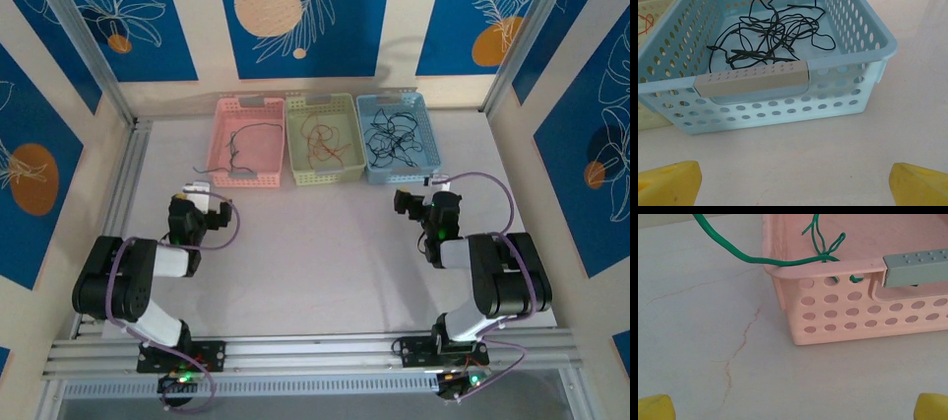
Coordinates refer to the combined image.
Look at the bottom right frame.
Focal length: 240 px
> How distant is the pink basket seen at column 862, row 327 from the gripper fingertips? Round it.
~4 in
